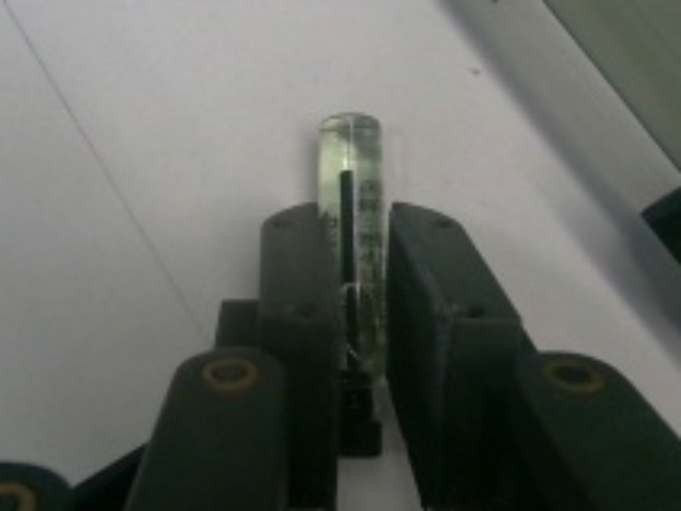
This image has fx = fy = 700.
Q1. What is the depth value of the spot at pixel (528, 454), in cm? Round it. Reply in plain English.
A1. In camera coordinates, the spot at pixel (528, 454) has a depth of 7 centimetres.

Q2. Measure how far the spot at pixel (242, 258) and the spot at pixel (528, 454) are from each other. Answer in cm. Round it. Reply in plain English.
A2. The spot at pixel (242, 258) and the spot at pixel (528, 454) sit about 6 centimetres from each other.

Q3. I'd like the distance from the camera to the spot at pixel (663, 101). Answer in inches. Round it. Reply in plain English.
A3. From where the picture was taken, the spot at pixel (663, 101) is about 4 inches away.

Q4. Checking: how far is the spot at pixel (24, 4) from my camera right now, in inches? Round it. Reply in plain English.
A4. The distance between the lens and the spot at pixel (24, 4) is 5 inches.

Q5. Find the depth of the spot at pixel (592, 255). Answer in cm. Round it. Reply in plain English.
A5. The distance between the lens and the spot at pixel (592, 255) is 12 centimetres.

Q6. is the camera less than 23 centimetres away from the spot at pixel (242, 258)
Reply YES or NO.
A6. YES

